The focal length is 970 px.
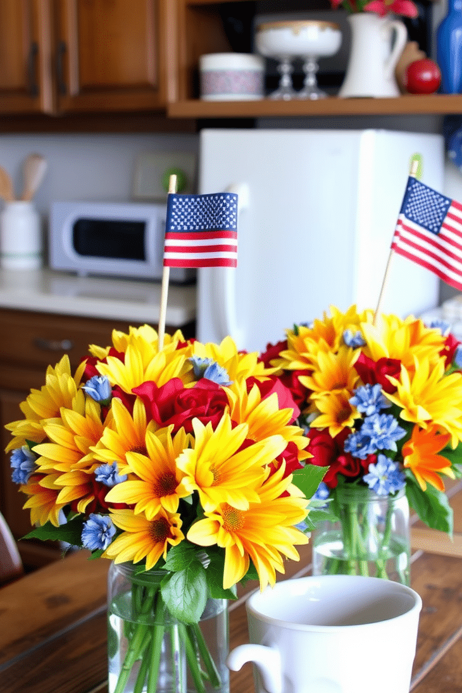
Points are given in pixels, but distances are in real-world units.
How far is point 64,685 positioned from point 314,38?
195 cm

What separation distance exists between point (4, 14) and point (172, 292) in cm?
100

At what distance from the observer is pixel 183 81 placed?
268 centimetres

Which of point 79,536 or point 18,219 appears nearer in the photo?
point 79,536

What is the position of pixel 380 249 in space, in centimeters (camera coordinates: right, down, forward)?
(36, -23, 234)

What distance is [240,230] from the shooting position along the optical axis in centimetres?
238

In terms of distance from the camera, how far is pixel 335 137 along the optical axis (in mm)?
2239

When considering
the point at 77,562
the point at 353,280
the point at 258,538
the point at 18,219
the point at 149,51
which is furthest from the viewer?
the point at 18,219

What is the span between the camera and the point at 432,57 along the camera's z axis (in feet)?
8.74

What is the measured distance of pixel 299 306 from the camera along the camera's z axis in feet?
7.79

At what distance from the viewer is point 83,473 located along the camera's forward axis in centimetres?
72

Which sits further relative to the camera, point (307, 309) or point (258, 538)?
point (307, 309)

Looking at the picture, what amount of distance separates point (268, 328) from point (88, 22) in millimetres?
1067

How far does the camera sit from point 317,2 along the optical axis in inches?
108

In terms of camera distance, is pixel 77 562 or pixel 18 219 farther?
pixel 18 219

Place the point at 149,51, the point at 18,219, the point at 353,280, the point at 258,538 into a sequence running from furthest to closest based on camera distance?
the point at 18,219 → the point at 149,51 → the point at 353,280 → the point at 258,538

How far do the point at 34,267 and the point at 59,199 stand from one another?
0.26 m

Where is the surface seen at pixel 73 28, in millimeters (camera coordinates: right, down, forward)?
(-456, -919, 2813)

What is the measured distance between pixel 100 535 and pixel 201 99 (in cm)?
210

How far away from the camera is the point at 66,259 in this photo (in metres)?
3.06

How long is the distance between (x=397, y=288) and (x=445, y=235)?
138 centimetres

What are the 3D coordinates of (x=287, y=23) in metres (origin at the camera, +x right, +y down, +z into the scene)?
(0.14, -0.80, 2.43)

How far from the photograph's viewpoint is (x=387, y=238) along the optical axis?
2.39 m
